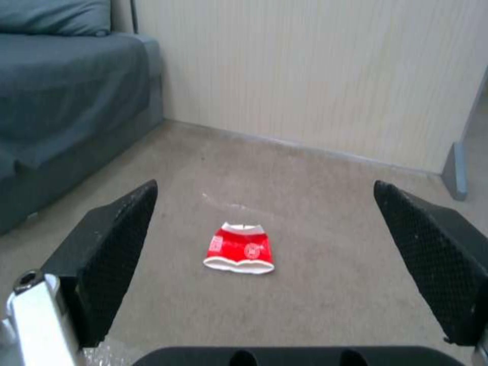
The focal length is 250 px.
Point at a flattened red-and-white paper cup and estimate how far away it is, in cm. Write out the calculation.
Pixel: (239, 249)
Endpoints: (209, 246), (271, 250)
Span in pixels = √((271 − 209)² + (250 − 246)²) = 62 px
Actual span ≈ 15.6 cm
Distance = focal length × actual span / span in pixels = 250 × 15.6 / 62 = 62.9 cm
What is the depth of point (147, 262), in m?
0.598
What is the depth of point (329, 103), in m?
1.015
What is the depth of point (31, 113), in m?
0.609
